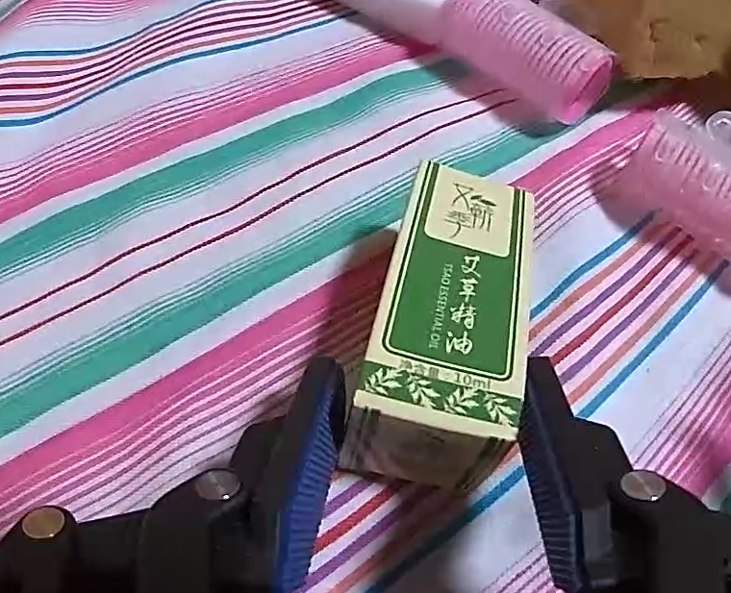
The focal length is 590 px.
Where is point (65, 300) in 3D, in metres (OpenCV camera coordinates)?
(-0.080, 0.003, 0.144)

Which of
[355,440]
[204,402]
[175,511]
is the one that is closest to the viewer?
[175,511]

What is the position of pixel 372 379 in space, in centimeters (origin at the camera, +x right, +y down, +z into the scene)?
(0.1, 1.4, 10.2)

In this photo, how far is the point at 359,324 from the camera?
150 millimetres

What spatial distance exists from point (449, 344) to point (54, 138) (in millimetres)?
148

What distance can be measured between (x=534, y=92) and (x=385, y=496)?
0.463 feet

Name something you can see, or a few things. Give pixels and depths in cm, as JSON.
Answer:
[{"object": "striped cloth-covered round table", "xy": [77, 216], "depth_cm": 15.8}]

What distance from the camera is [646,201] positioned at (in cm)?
17.4

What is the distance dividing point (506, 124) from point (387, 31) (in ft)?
0.22

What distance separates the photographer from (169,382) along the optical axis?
136mm

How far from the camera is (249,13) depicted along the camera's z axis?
0.22 m

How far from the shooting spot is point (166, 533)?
0.232 ft

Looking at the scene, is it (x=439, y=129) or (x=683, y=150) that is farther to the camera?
(x=439, y=129)

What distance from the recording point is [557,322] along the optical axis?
155 millimetres

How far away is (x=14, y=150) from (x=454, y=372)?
156 millimetres

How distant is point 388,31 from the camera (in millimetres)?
223

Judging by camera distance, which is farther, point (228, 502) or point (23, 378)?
point (23, 378)

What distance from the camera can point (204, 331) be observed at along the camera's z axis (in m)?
0.14
